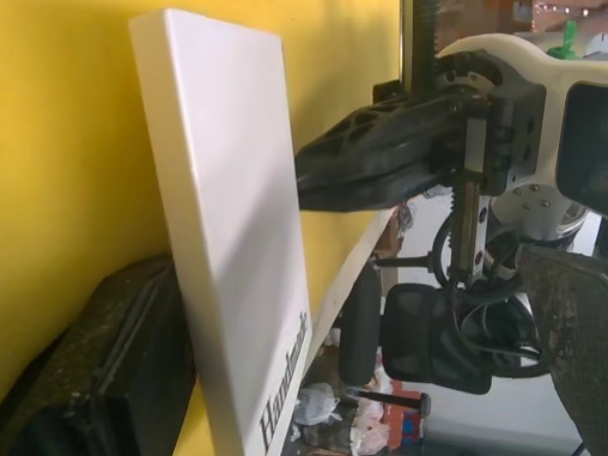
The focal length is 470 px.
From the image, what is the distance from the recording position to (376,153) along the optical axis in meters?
0.136

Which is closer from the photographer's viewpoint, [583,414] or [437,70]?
[583,414]

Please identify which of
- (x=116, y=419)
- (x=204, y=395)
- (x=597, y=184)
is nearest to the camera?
(x=116, y=419)

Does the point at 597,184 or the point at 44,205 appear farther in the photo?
the point at 597,184

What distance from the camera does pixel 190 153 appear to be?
66 mm

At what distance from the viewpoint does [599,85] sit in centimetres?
14.1

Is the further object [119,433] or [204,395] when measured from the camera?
[204,395]

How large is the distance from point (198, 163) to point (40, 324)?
0.032 m

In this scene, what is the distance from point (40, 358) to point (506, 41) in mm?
181

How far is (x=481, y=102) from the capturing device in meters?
0.155

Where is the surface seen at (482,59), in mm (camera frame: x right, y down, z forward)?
(66, -62, 172)

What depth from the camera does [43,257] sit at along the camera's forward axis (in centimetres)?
6.9

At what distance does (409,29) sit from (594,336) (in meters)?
0.130

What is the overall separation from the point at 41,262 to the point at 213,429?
4.0cm

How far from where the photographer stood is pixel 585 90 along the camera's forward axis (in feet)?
0.481

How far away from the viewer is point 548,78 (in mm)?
162

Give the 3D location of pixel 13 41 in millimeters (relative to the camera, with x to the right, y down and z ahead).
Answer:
(-38, -24, 63)

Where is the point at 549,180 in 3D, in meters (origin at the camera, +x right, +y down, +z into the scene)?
(0.091, -0.017, 0.171)

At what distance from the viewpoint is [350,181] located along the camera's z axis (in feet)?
0.440

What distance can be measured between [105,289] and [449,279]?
15.3 centimetres

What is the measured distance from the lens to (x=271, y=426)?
98mm

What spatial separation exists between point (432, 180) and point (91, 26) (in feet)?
0.387

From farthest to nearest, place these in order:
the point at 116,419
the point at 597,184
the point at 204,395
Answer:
the point at 597,184 > the point at 204,395 > the point at 116,419
